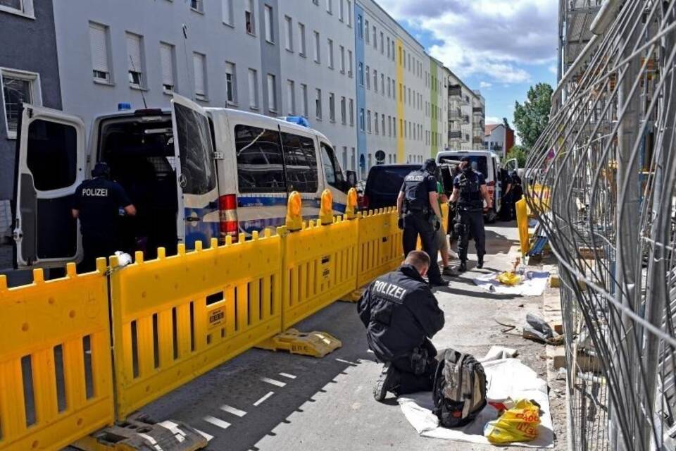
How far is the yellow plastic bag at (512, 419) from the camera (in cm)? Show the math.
Edges: (486, 424), (540, 424)
Physical size ≈ 34.6 cm
Size in the image = 540 − 486 = 54 px
Focal length ≈ 540 px
Distance from the camera = focal length × physical size ÷ size in the image = 540 × 34.6 ÷ 54 = 346.0 cm
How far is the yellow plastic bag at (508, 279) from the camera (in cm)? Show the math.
Edges: (497, 274), (520, 282)
Physical size ≈ 36.2 cm
Size in the image = √((520 − 497)² + (282 − 274)²) = 24 px
Distance from the camera = focal length × physical size ÷ size in the image = 540 × 36.2 ÷ 24 = 814.5 cm
